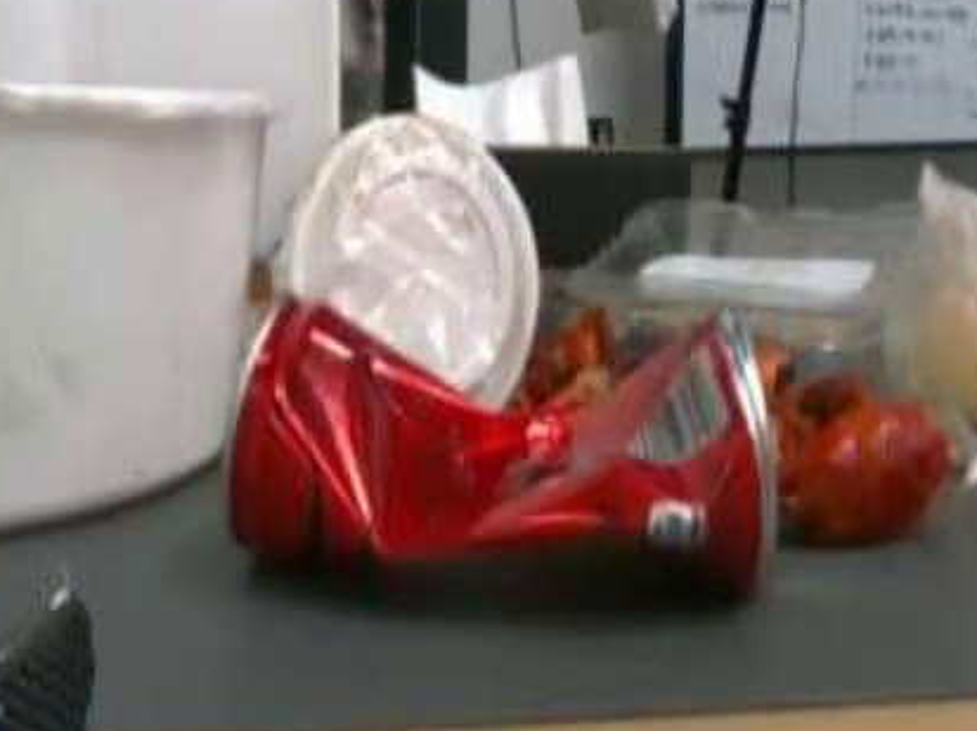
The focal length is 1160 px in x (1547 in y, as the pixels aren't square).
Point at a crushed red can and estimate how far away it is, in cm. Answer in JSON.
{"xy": [358, 457], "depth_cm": 27.9}
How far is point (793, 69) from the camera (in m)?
2.632
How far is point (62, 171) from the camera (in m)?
0.295
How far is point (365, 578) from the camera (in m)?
0.293
